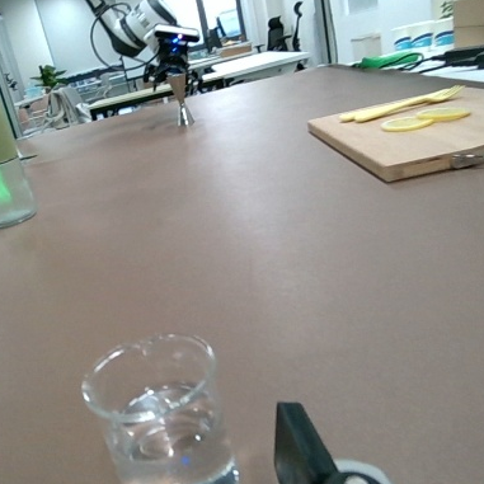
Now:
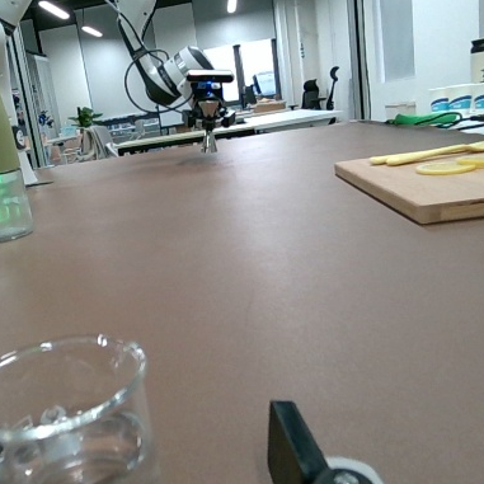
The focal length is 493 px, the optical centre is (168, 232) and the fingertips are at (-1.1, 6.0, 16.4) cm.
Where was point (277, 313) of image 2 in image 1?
[275, 276]
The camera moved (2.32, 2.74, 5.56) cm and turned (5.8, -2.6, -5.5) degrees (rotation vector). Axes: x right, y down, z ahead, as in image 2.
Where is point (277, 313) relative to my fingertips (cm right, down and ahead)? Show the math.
Match in image 1: (275, 276)
Lens distortion: small
Without the rotation = (275, 276) rotated by (-5.8, 2.6, 5.5) degrees = (293, 339)
Shift in y = 339 - 313 = 26 px
Pixels from centre = 339 - 232 = 107 px
Depth = (focal length * move down - pixels from centre * move ahead) / shift = (493 * 2.74 - 107 * 5.56) / 26 = (1350.82 - 594.92) / 26 = 755.9 / 26 = 29.1 cm
Right of the camera = (x - centre x) * depth / focal length = (277 - 168) * 29.1 / 493 = 6.4 cm
Down from the camera = (y - centre y) * depth / focal length = (313 - 232) * 29.1 / 493 = 4.8 cm
Offset = (right, down, depth) - fingertips = (6.4, 4.8, 29.1) - (-1.1, 6.0, 16.4) = (7.5, -1.2, 12.7) cm
Would closing now pinch that exact spot? no
